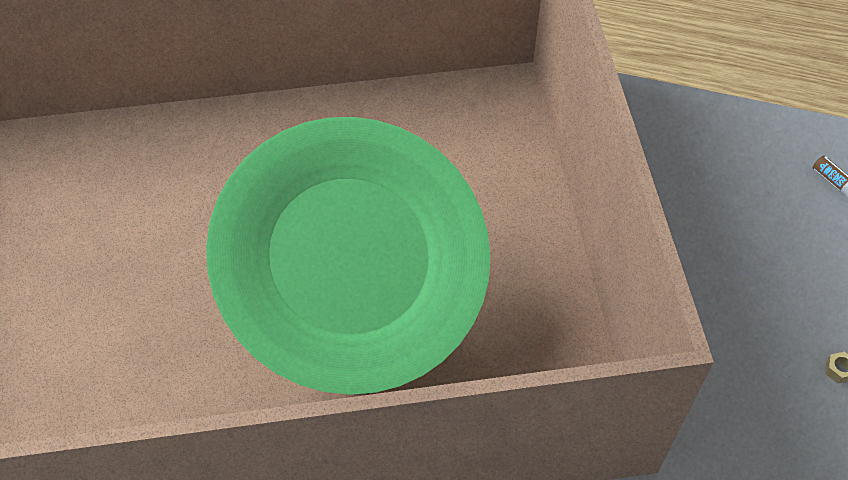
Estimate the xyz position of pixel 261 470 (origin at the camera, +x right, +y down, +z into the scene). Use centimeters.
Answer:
(-9.7, 13.7, 61.7)

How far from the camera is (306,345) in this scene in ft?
2.24

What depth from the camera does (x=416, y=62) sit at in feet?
3.00

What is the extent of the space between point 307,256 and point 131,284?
18.3cm

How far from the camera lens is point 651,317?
26.14 inches

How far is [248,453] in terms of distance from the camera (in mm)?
594

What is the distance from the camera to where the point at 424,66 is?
0.92 meters

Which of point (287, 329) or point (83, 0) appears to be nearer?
point (287, 329)

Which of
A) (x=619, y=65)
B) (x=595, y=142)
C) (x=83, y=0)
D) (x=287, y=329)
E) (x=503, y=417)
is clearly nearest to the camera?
(x=503, y=417)

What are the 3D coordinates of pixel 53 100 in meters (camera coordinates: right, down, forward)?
(-0.317, -0.119, 0.888)

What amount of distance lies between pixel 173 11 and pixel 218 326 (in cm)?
25.4

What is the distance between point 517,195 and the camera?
0.85 metres

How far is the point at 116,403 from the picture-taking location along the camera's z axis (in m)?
0.75

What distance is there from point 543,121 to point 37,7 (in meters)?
0.42

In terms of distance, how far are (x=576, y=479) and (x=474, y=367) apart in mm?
112

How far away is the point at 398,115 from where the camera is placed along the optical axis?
0.90 m

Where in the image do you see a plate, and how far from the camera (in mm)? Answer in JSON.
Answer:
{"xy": [348, 255], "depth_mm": 709}
